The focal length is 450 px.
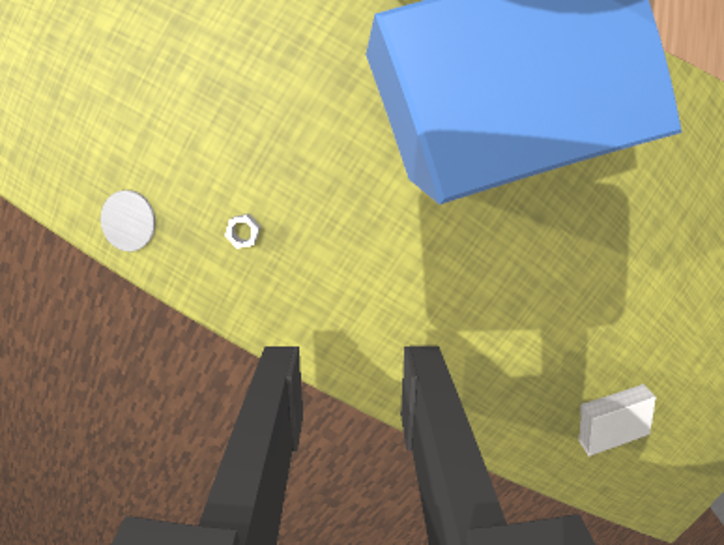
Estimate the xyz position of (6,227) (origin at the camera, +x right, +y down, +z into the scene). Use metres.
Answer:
(-0.982, -0.135, 0.969)

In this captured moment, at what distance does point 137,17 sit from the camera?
4.71 inches

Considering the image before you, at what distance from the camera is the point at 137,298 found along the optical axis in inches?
41.11

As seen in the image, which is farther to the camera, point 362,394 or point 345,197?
point 362,394

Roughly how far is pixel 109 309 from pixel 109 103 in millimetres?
1100

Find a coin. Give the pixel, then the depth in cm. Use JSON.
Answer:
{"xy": [128, 220], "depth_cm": 13.9}

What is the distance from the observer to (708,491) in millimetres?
198

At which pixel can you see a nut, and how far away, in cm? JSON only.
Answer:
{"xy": [236, 238], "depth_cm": 14.2}

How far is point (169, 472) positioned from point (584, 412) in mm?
1387

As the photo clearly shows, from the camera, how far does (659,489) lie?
0.629ft

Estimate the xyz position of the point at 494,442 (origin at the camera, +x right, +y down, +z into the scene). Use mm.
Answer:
(56, 71, 173)

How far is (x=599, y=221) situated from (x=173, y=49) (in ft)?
0.514

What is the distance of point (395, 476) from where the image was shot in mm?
1236

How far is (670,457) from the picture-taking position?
7.26 inches

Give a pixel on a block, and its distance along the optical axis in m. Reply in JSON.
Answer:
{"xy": [521, 79], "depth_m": 0.083}

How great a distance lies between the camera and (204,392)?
113.1cm

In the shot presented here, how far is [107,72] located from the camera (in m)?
0.125

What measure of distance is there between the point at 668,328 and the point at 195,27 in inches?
8.40
